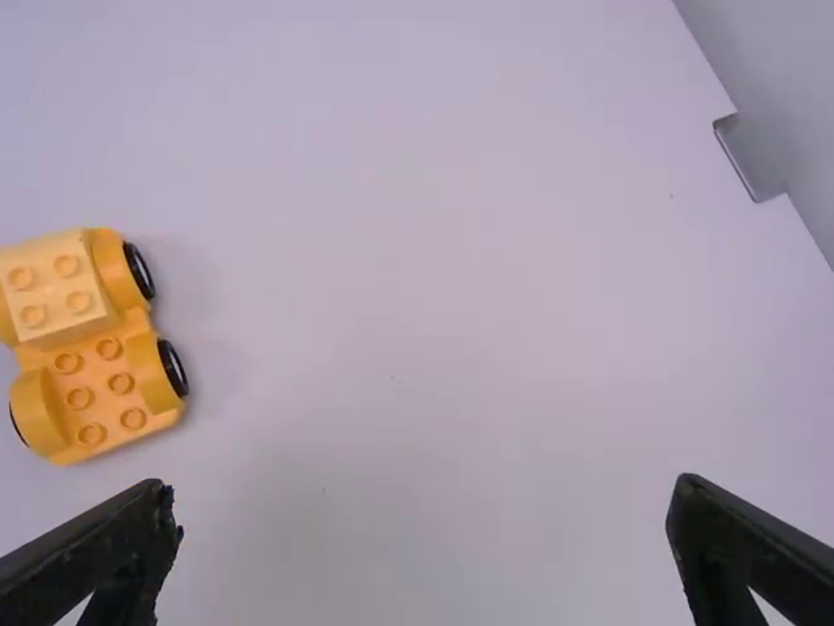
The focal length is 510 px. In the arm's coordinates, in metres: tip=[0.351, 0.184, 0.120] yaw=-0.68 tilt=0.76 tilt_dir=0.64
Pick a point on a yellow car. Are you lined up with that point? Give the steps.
Yellow car: pixel (102, 384)
Spot straight below the gripper: (347, 481)
Gap right in the image ≈ -0.104 m
Gap up in the image ≈ 0.039 m
Image right, in the arm's axes = (cos(yaw), sin(yaw)) = (cos(-0.68), sin(-0.68)) = (0.778, -0.629)
Image up, in the arm's axes = (-sin(yaw), cos(yaw)) = (0.629, 0.778)
Move = gap right · image right + gap up · image up = -0.104 · (0.778, -0.629) + 0.039 · (0.629, 0.778) = (-0.056, 0.096) m
Goal = tip + move = (0.351, 0.184) + (-0.056, 0.096) = (0.295, 0.280) m
Length of the move = √((-0.056)² + 0.096²) = 0.111 m
Lined up (within 0.02 m)? 0.111 ≥ 0.02, so no
